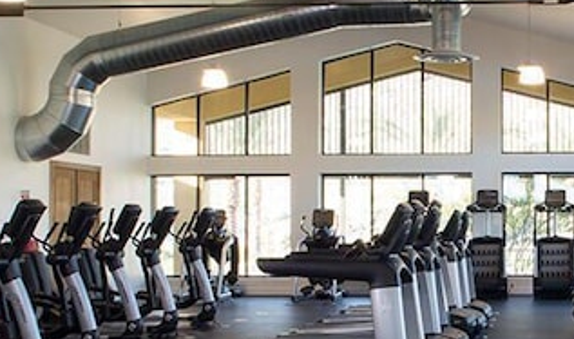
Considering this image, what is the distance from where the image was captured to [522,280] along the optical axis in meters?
15.0

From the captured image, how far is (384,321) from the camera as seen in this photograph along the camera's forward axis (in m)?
5.67

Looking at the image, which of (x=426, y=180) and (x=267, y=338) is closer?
(x=267, y=338)

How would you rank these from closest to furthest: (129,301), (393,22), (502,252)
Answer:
(129,301), (393,22), (502,252)

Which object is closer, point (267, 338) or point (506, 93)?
point (267, 338)

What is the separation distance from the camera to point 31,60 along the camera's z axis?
493 inches

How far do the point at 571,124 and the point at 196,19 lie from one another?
696 centimetres

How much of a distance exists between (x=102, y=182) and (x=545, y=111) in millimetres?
7282

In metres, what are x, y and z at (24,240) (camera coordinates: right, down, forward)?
(-2.07, 0.56, 7.45)

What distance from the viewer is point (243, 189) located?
16.1 meters

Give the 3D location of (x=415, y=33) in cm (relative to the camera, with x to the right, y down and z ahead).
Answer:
(217, -229, 1534)

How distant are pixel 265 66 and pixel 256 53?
10.4 inches

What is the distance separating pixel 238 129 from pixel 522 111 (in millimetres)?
4904

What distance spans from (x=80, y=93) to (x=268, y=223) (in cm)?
511

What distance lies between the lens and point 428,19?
11.0 meters

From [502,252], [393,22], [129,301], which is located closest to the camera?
[129,301]

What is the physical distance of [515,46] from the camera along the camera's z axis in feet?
49.0

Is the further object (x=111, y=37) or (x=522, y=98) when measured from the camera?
(x=522, y=98)

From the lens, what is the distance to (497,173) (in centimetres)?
1500

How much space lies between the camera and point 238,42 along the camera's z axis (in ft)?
36.7

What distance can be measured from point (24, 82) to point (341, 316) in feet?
17.7

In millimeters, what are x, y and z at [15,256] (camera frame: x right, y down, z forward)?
(-2123, 687, 7389)

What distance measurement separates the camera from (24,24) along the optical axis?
12373 millimetres
